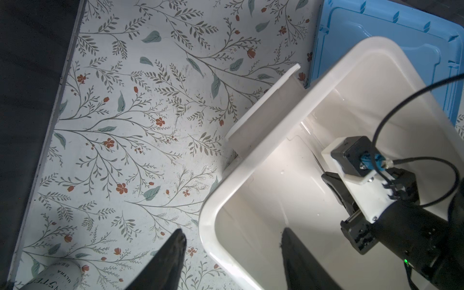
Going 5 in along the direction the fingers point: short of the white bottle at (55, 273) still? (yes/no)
no
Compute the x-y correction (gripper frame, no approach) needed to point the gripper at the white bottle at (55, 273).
left by 10.5 in, down by 7.3 in
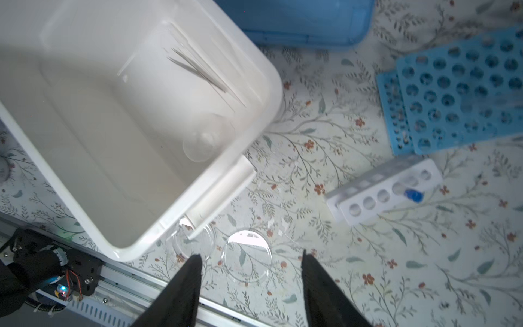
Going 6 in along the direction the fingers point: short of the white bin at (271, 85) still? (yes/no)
no
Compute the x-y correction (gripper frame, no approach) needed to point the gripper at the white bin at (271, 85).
right by 0.8 in, up by 2.7 in
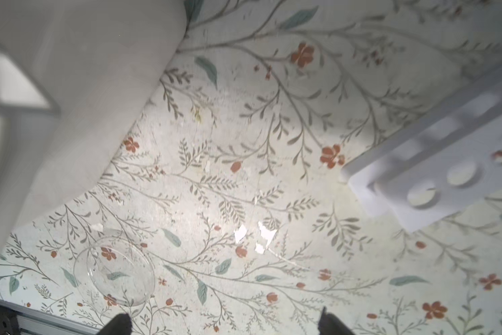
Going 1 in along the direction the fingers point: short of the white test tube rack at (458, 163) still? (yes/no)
yes
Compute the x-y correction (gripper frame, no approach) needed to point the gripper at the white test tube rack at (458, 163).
right by 5.3 in, up by 1.8 in
